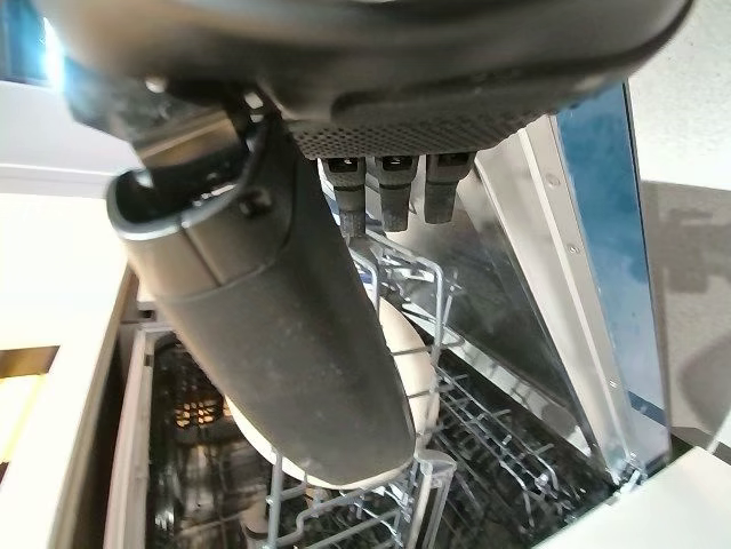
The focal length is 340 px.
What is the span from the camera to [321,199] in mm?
63

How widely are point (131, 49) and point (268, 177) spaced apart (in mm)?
20

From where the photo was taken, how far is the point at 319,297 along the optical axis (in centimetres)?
6.0

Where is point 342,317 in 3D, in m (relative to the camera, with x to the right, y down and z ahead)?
(-0.004, 0.006, 0.065)

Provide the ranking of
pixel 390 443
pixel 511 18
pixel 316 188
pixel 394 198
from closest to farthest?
pixel 511 18, pixel 316 188, pixel 390 443, pixel 394 198

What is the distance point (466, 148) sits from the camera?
0.08 m

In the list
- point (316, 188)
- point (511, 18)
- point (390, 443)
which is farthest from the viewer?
point (390, 443)

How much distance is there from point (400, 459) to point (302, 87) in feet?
0.31

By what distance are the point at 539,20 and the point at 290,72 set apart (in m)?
0.03

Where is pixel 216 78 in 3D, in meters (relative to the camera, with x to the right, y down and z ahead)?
(-0.019, -0.026, 0.044)

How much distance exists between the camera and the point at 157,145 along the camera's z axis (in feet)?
0.16

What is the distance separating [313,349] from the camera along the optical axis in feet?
0.21

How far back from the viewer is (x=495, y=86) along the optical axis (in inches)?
1.94

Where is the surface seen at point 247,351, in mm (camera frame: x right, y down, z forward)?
(-21, 12, 61)

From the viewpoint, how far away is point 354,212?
0.523 feet

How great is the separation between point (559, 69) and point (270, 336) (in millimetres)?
59

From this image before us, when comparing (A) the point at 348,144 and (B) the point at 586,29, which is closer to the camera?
(B) the point at 586,29

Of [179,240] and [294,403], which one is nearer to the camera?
[179,240]

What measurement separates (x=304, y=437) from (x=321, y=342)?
3.1 centimetres

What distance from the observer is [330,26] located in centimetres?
4.0

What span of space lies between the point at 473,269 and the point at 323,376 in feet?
0.64

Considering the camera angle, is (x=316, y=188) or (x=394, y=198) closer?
(x=316, y=188)

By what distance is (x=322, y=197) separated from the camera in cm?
6.3
